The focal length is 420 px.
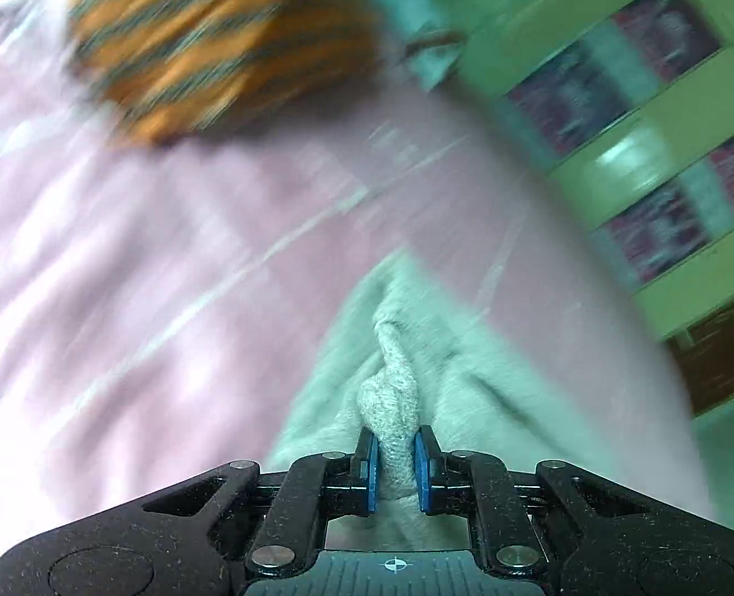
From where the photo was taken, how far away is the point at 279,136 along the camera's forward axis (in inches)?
10.05

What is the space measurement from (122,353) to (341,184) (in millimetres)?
193

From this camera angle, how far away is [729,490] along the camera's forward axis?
1.698 metres

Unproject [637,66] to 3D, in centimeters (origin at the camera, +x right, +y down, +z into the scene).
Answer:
(110.6, -101.7, 129.0)

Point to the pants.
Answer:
[452,363]

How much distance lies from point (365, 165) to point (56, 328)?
26.1 cm

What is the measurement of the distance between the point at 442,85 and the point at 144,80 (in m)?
0.762

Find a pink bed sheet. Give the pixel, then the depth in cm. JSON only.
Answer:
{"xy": [145, 262], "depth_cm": 13.5}

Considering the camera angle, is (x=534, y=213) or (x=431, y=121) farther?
(x=534, y=213)

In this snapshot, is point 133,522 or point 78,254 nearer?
point 133,522

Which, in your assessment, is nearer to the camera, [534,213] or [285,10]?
[285,10]

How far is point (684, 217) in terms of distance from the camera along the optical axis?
1483 mm

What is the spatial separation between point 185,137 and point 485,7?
1796mm

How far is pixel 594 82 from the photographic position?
1.405m

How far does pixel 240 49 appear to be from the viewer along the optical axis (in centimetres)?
19.8

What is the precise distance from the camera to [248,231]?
0.183 metres

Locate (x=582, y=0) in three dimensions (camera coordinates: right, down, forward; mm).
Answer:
(859, -1287, 1250)

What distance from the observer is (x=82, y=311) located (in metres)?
0.109

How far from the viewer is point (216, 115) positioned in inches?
8.08
